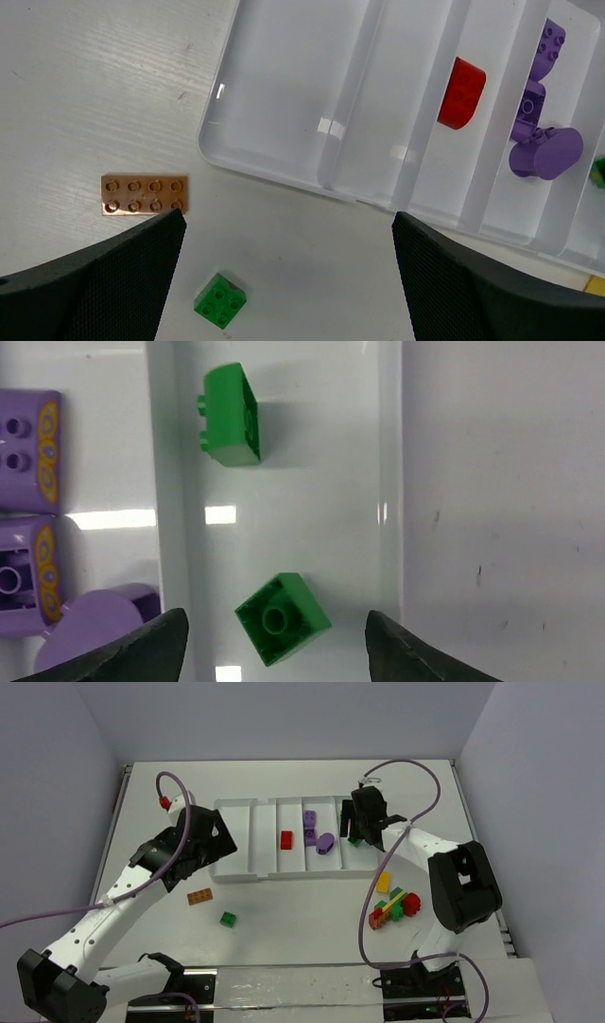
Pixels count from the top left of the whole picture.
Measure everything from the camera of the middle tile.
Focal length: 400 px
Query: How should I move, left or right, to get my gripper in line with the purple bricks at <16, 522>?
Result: left
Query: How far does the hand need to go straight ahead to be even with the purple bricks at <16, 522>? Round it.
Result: about 2in
